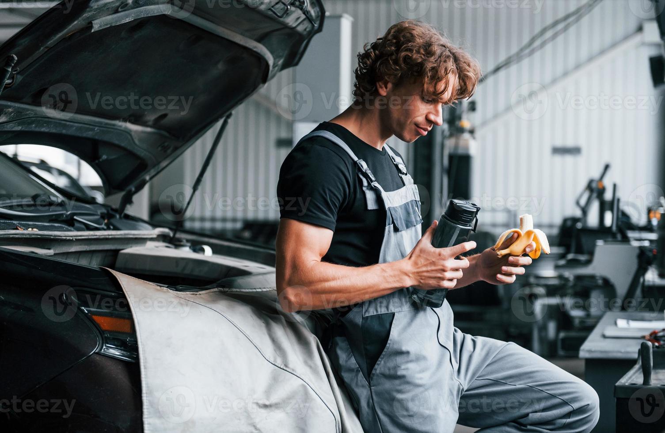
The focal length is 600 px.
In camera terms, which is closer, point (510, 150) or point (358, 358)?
point (358, 358)

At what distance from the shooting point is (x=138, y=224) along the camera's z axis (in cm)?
241

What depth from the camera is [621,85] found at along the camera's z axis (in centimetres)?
926

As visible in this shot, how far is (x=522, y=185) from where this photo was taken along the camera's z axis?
9.43 meters

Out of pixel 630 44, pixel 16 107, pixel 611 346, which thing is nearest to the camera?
pixel 16 107

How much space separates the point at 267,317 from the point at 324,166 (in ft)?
1.28

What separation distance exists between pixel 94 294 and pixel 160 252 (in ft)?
2.50

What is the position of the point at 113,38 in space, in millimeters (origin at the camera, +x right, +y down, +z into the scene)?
(-534, -436, 1459)

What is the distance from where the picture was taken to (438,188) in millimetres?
5270

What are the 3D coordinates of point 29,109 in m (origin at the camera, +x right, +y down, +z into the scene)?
(-0.84, -0.30, 1.66)

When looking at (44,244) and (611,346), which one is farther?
(611,346)

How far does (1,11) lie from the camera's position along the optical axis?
205 inches

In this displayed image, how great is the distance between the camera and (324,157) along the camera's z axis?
133 cm

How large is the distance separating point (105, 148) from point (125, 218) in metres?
0.37

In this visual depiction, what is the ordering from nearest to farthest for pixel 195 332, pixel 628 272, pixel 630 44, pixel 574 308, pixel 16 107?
pixel 195 332, pixel 16 107, pixel 628 272, pixel 574 308, pixel 630 44

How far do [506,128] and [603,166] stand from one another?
1561 millimetres

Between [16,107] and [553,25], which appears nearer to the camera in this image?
[16,107]

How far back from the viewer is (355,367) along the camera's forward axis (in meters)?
1.38

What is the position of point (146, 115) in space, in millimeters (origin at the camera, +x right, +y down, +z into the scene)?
(-652, -352, 2092)

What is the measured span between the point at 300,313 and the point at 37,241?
2.48ft

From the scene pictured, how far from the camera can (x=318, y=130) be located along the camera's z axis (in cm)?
142

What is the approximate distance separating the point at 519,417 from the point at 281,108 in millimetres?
9020

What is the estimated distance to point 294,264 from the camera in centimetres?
127
